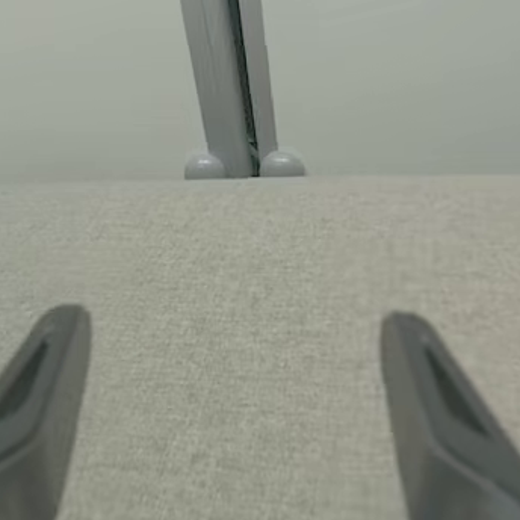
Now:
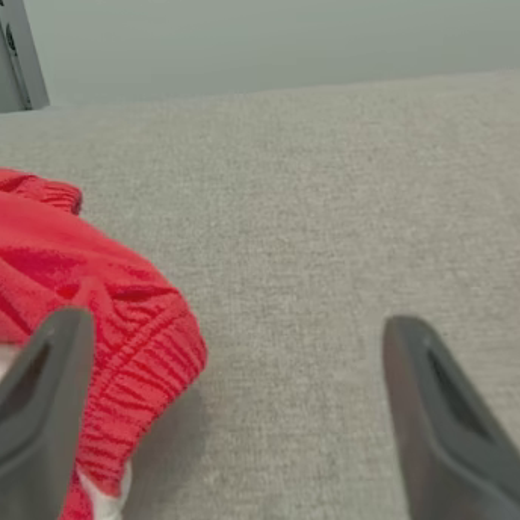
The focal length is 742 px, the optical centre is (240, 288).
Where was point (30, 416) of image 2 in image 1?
on the gripper
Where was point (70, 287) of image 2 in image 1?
out of view
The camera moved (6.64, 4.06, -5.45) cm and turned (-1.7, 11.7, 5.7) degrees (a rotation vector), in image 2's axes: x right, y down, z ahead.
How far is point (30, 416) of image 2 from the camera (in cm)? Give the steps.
In image 1: it moves with the camera, so can't triangulate
Depth ~ 8.3 cm
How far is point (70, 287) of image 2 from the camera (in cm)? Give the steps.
In image 1: out of view, so can't triangulate
Depth ~ 18.1 cm
